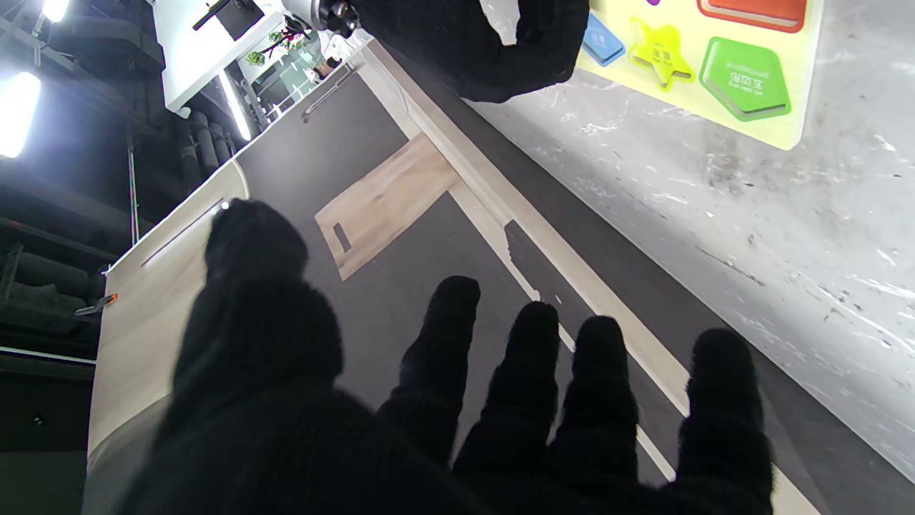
Operator: Is the yellow star nearer to the camera than the board, or the other way round?
(A) the board
(B) the yellow star
Robot: (A)
Operator: Any idea how wide the green pentagon is?
(A) 4.5 cm
(B) 25.2 cm
(C) 14.2 cm
(D) 7.9 cm
Robot: (A)
